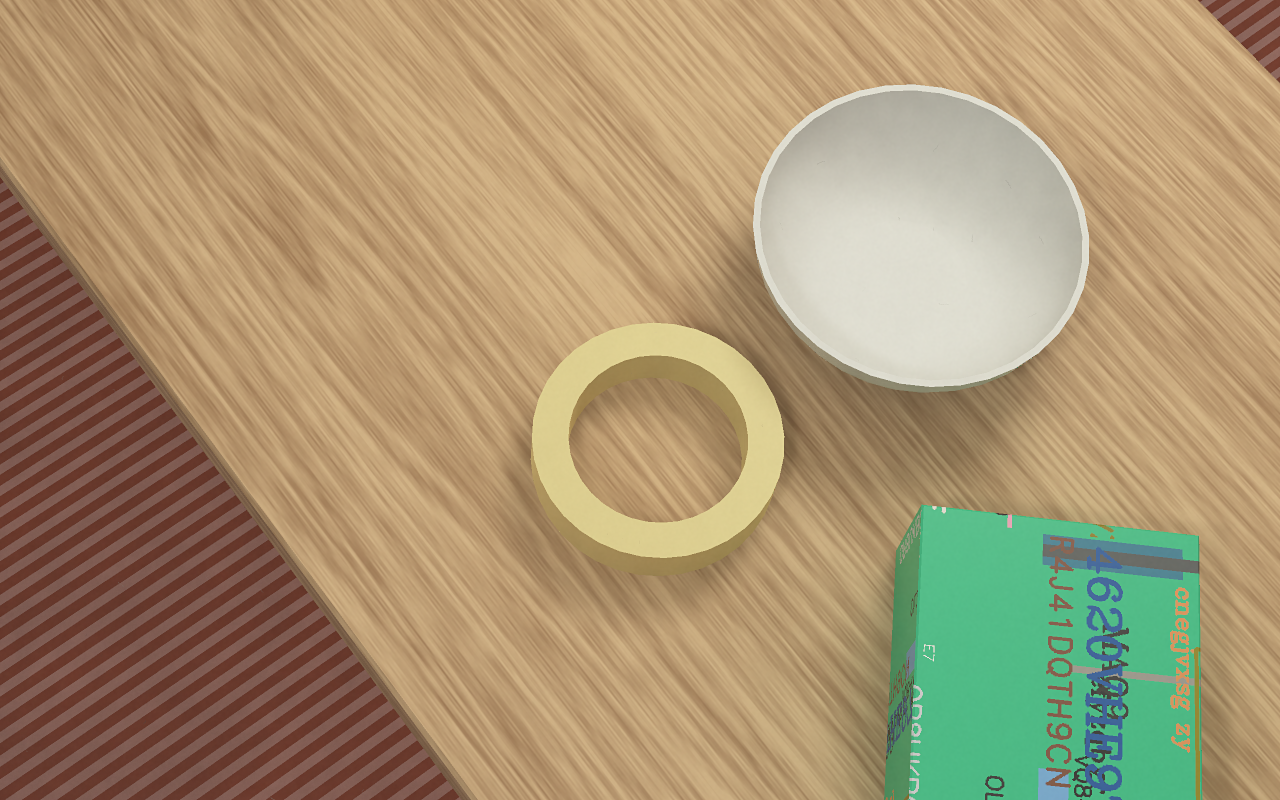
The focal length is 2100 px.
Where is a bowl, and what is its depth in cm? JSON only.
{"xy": [920, 238], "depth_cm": 95.3}
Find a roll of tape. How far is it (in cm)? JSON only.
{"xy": [690, 368], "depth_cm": 90.6}
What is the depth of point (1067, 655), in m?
0.823
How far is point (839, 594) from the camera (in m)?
0.889
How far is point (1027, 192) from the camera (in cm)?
94.0
